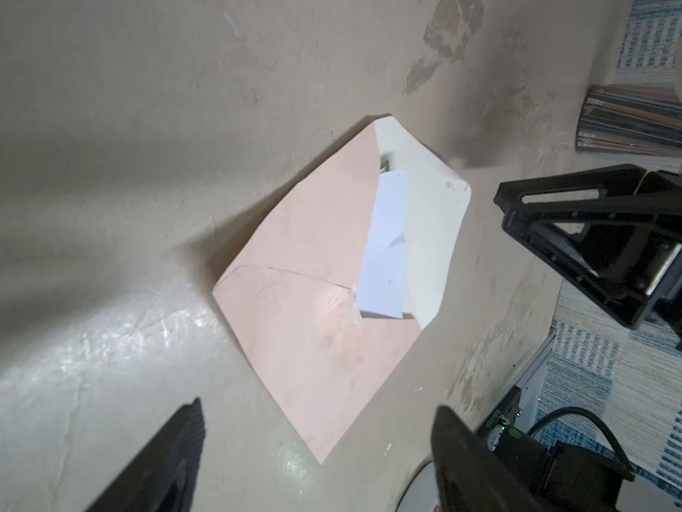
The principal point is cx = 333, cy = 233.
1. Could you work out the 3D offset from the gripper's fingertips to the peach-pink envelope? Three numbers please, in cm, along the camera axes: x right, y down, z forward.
(-0.1, -1.4, 8.4)
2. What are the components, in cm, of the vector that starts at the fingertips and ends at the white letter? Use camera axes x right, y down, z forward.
(4.3, -3.8, 11.5)
